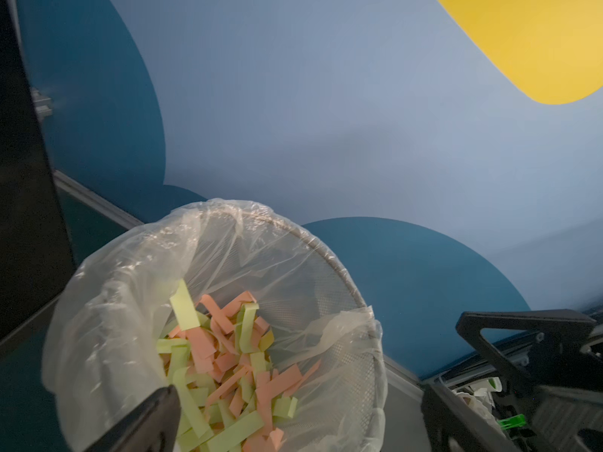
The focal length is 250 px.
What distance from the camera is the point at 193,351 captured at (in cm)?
31.4

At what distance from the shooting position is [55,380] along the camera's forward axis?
0.139 metres

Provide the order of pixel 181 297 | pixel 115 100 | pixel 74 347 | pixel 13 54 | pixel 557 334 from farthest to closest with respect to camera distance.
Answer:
pixel 115 100 → pixel 181 297 → pixel 557 334 → pixel 74 347 → pixel 13 54

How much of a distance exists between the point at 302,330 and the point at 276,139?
0.895ft

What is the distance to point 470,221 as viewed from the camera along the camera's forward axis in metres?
0.401

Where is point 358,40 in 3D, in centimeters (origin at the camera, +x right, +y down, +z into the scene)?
(6.9, -20.7, 31.3)

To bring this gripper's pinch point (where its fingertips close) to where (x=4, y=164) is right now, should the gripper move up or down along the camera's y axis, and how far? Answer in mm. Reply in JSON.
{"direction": "up", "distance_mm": 84}

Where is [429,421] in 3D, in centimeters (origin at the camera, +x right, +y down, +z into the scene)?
(4.2, 6.0, 7.9)

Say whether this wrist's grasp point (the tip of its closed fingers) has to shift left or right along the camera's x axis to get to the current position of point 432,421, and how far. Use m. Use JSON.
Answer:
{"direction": "right", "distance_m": 0.041}

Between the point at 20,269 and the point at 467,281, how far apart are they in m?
0.579

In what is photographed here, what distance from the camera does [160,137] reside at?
0.456 metres

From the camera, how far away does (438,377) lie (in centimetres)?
62.8

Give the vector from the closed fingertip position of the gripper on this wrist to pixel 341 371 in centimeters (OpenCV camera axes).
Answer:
(4.4, 9.7, 18.1)

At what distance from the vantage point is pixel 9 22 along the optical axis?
0.362ft

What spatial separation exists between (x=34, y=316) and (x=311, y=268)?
0.811ft

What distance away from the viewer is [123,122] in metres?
0.458

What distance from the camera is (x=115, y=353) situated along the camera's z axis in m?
0.135

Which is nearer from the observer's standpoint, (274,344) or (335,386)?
(335,386)

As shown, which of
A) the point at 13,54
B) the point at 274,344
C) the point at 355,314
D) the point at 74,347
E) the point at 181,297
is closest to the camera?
the point at 13,54

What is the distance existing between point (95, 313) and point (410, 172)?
0.390 meters

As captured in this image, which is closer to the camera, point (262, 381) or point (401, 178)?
point (262, 381)

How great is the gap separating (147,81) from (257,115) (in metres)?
0.182

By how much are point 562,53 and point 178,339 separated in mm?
537

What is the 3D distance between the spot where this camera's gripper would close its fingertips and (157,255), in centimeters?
14.7

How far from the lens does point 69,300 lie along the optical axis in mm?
158

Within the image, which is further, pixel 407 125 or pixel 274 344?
pixel 274 344

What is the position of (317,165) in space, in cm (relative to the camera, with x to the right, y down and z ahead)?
(2.6, -8.9, 41.2)
